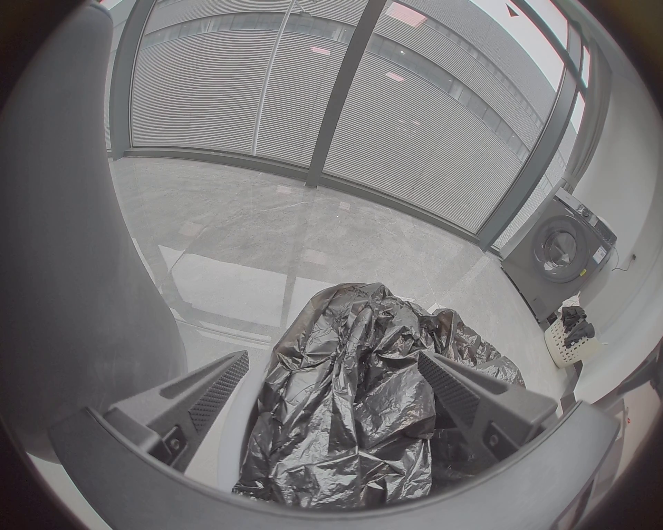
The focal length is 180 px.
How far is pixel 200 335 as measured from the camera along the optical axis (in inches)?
10.83

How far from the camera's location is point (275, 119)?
2.492ft

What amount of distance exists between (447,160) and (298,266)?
1.103m

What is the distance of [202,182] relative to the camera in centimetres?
64.7

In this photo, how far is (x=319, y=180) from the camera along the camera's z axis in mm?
943

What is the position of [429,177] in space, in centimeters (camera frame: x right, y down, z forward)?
(61.2, -55.5, 96.5)

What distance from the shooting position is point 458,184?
97.2 cm

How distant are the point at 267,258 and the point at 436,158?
1101mm

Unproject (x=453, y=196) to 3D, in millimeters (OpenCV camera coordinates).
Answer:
(843, -478, 1042)

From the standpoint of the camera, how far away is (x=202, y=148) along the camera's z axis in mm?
817

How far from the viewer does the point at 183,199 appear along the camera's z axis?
530 mm

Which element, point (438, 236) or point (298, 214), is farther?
point (438, 236)

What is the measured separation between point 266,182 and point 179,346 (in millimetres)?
799

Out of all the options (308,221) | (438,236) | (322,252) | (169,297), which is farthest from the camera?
(438,236)

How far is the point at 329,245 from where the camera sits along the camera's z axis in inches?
23.00

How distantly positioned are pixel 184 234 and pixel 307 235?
0.386 meters

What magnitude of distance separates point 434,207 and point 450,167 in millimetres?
299

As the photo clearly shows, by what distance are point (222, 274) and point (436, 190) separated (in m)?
1.255

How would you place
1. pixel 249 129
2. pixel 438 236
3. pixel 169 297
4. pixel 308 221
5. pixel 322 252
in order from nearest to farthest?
pixel 169 297, pixel 322 252, pixel 308 221, pixel 249 129, pixel 438 236

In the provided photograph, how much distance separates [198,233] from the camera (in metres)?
0.445

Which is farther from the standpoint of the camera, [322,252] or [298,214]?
[298,214]

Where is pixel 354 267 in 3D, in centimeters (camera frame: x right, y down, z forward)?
(6.8, 0.7, 53.9)

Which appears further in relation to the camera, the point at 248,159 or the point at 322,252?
the point at 248,159
